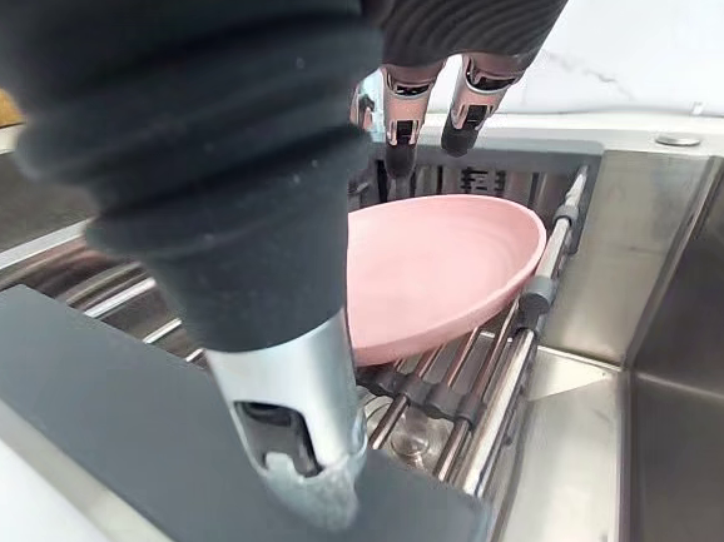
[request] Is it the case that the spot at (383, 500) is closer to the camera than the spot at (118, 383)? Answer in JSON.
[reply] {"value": true}
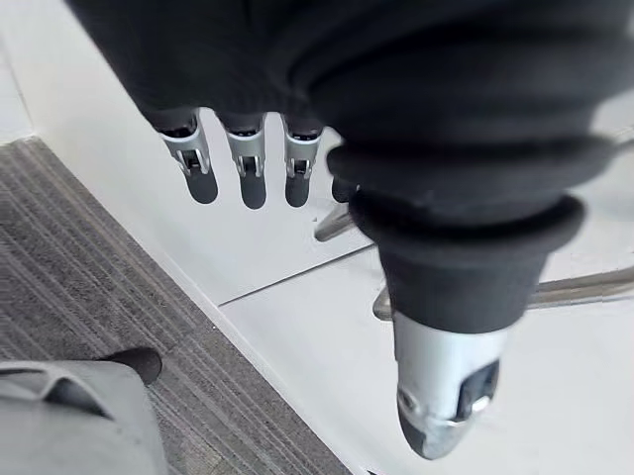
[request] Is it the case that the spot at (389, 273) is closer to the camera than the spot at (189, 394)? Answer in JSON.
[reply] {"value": true}
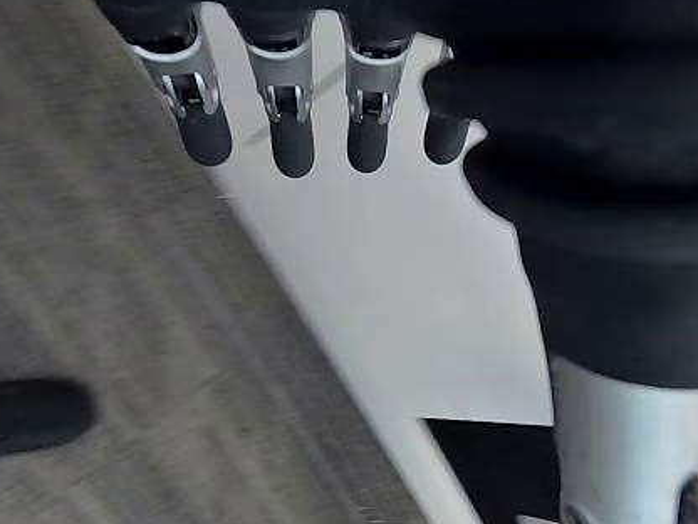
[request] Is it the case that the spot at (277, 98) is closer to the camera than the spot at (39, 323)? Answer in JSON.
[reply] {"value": true}
